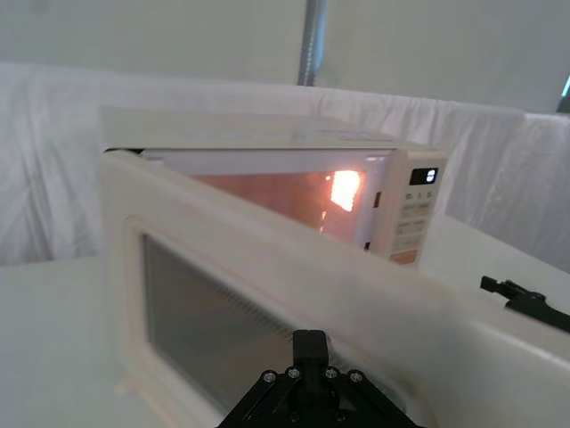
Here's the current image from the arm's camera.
Prompt: Estimate the distance between the camera and the spot at (395, 242).
[A] 50.6 centimeters [B] 25.1 centimeters [C] 35.6 centimeters
Response: [A]

Prompt: From where the camera is, is the spot at (451, 58) the more distant one compared to the spot at (151, 215)?
[A] No [B] Yes
Response: [B]

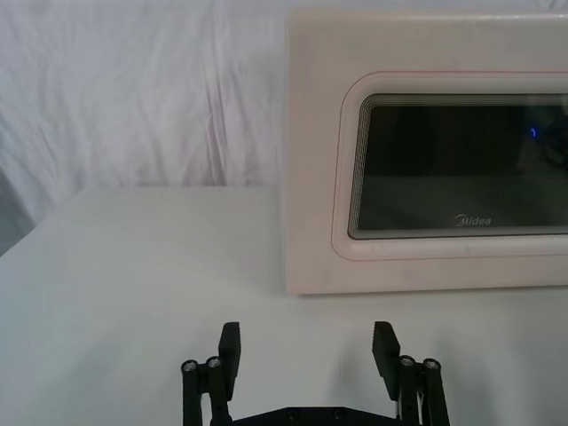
Prompt: Estimate the distance between the camera and the spot at (105, 308).
[A] 19.4 centimeters [B] 35.0 centimeters
Response: [B]

Prompt: From where the camera is, is the spot at (374, 406) the more distant one compared to the spot at (492, 335)?
[A] Yes [B] No
Response: [B]

